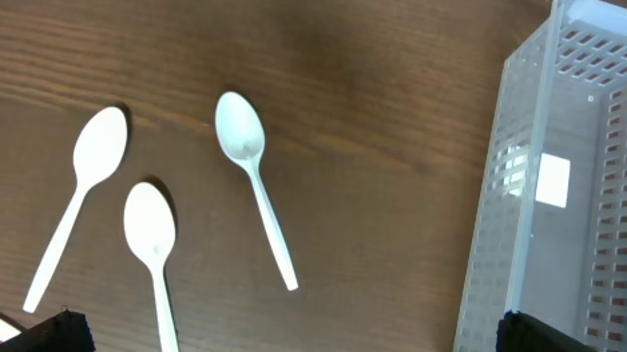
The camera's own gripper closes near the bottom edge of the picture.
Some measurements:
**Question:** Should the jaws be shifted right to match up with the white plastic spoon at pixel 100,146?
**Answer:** No.

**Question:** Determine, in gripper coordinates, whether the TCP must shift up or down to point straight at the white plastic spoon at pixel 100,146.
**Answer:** To aim directly at the white plastic spoon at pixel 100,146, the end effector must shift, in its own frame, down.

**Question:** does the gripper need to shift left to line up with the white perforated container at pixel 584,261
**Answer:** No.

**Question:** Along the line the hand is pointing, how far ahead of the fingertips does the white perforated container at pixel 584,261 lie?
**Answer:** Measured along the approach axis, the fingertips are short of the white perforated container at pixel 584,261 by 24.2 cm.

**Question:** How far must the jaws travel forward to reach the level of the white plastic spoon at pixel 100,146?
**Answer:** Counting only the direction the gripper points, the white plastic spoon at pixel 100,146 is ahead of the jaw tips by 25.4 cm.

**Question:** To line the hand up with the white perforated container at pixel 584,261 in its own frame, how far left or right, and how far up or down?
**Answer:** The in-plane displacement from the gripper axis to the white perforated container at pixel 584,261 amounts to 26.1 cm right and 15.7 cm down.

